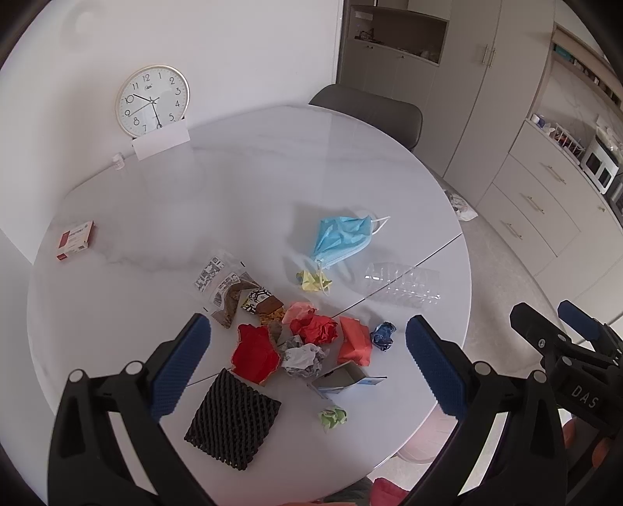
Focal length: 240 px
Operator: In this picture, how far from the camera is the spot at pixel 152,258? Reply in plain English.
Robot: Around 40.6 centimetres.
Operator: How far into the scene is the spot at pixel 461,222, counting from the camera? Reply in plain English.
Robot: Roughly 155.6 centimetres from the viewpoint.
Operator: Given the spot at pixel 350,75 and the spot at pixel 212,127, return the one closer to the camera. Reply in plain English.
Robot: The spot at pixel 212,127 is nearer.
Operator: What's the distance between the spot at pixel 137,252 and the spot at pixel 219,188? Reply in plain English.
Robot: That's roughly 24.1 centimetres.
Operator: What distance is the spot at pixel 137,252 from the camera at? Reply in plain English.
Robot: The camera is 41.2 centimetres from the spot at pixel 137,252.
